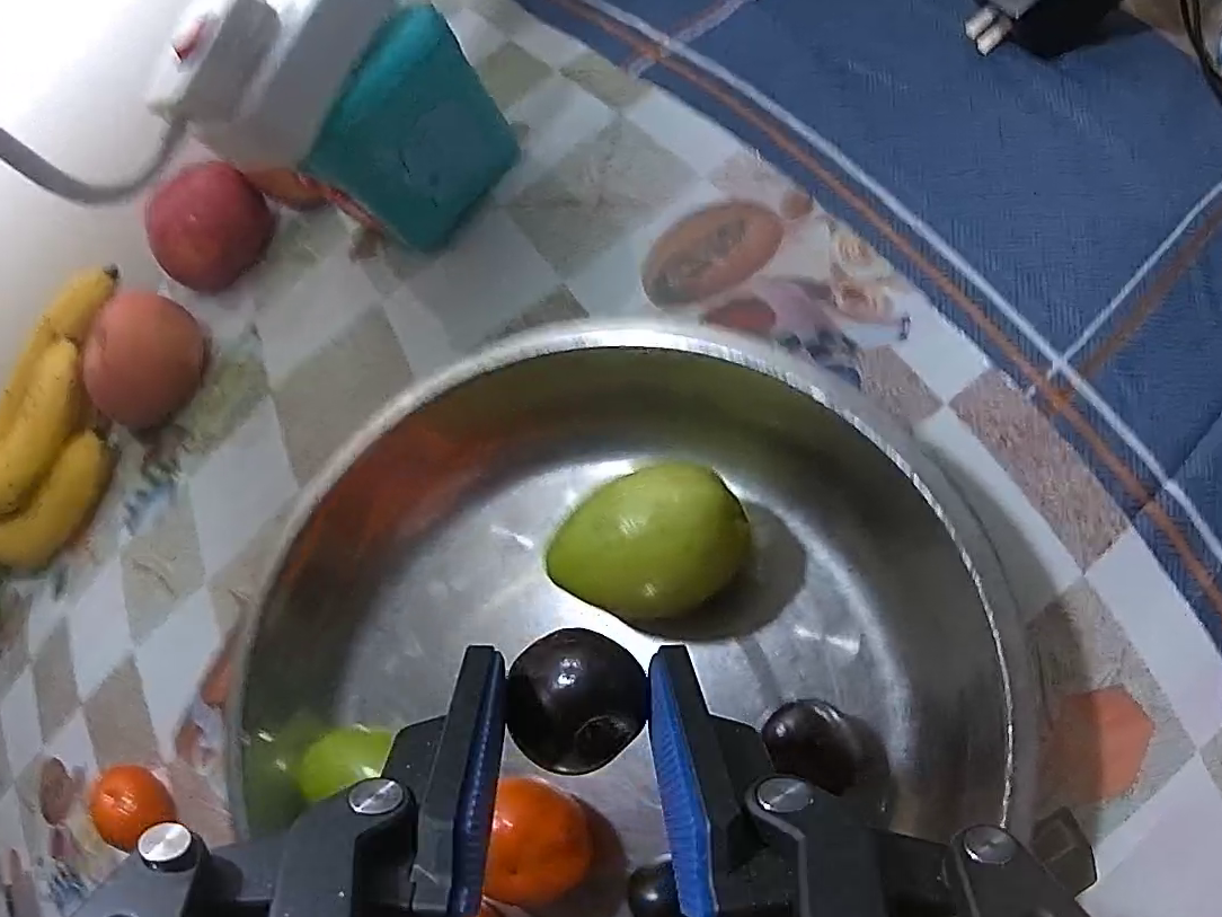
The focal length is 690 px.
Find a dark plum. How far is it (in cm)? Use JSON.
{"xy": [575, 699], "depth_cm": 11.5}
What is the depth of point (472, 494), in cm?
22.7
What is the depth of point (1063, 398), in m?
0.159
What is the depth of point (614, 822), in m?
0.178
